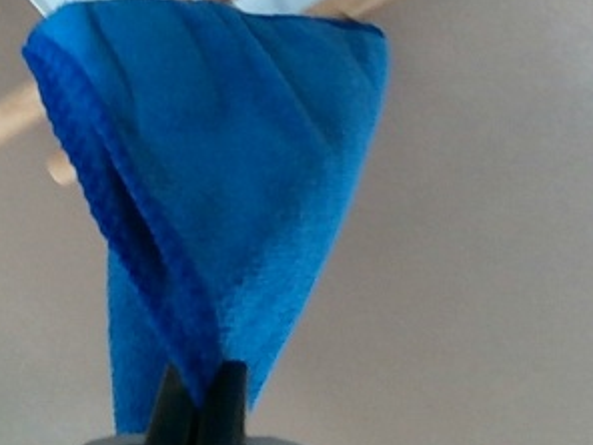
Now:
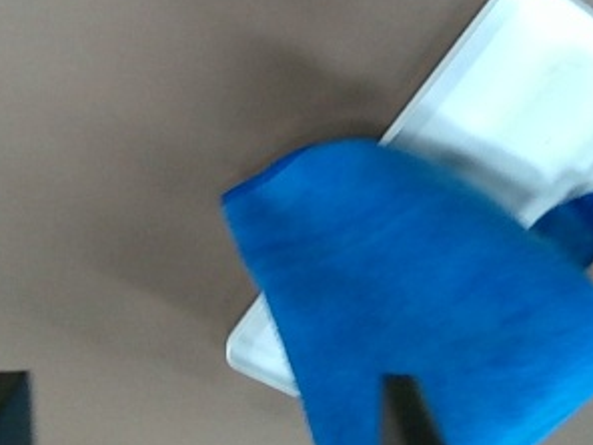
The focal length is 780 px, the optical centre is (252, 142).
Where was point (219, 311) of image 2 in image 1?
out of view
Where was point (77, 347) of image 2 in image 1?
out of view
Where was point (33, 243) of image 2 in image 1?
out of view
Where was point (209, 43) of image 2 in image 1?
out of view
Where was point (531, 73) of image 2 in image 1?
out of view
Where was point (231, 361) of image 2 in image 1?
out of view
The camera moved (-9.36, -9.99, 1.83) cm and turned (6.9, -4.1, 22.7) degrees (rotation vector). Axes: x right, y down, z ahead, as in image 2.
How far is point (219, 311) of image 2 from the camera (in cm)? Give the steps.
In image 1: out of view, so can't triangulate
Depth ≈ 40.2 cm
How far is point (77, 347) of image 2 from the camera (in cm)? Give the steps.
In image 1: out of view, so can't triangulate
Depth ≈ 40.6 cm
